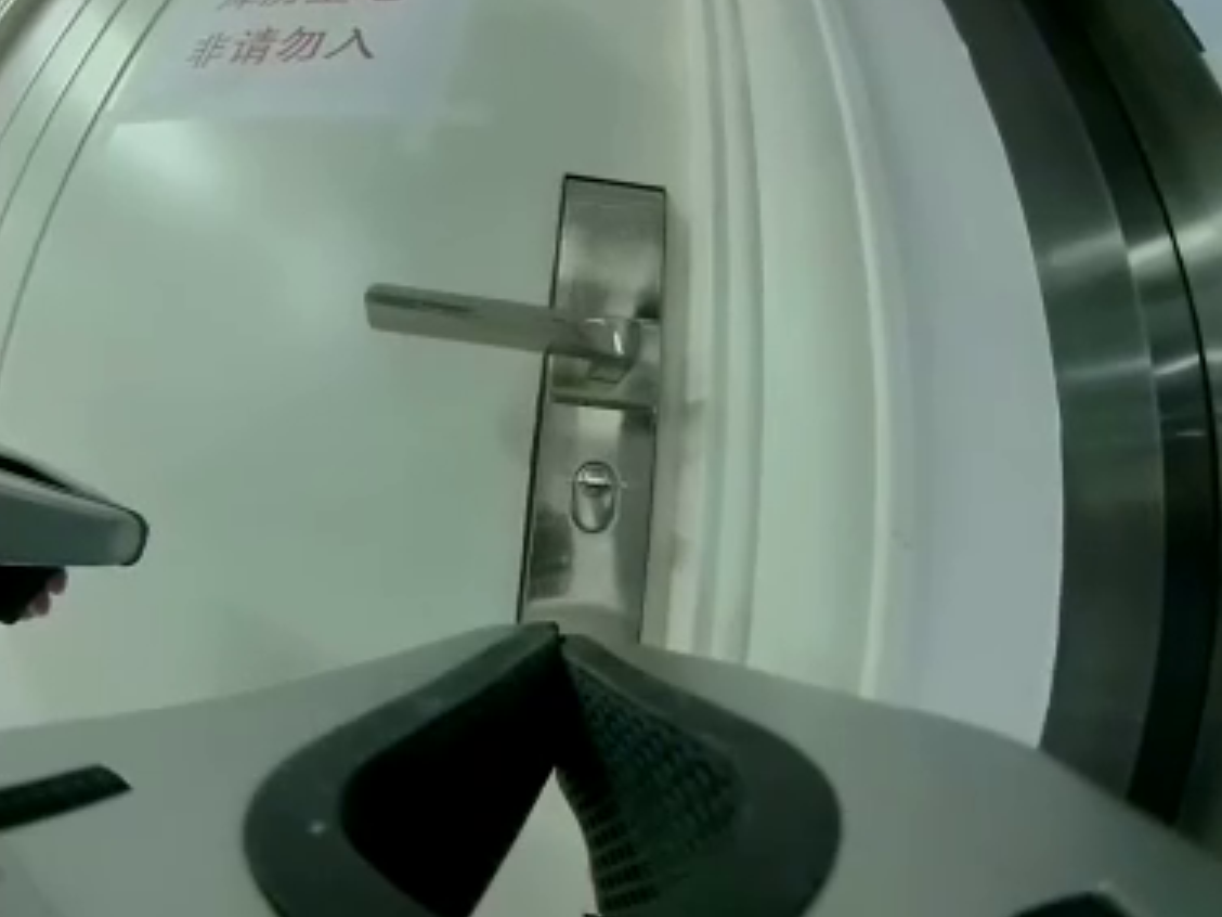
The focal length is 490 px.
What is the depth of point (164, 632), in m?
0.228
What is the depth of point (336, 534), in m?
0.254
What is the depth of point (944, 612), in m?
0.226
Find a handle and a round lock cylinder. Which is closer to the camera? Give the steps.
Handle: pixel (485, 323), depth: about 21.9 cm
Round lock cylinder: pixel (599, 499), depth: about 25.8 cm
Depths: 21.9 < 25.8
Closer to the camera: handle
